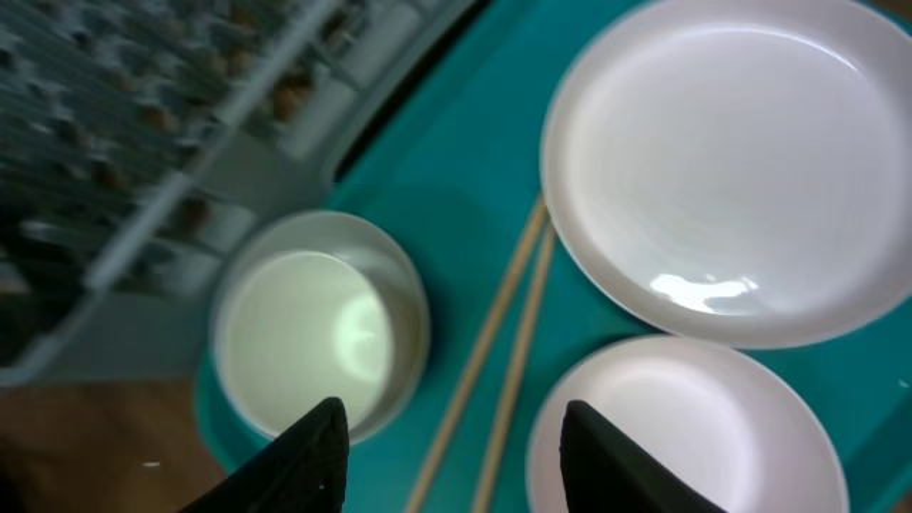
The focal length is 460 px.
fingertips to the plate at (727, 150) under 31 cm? Yes.
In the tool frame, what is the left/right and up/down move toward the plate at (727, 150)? 14.4 cm right / 2.1 cm up.
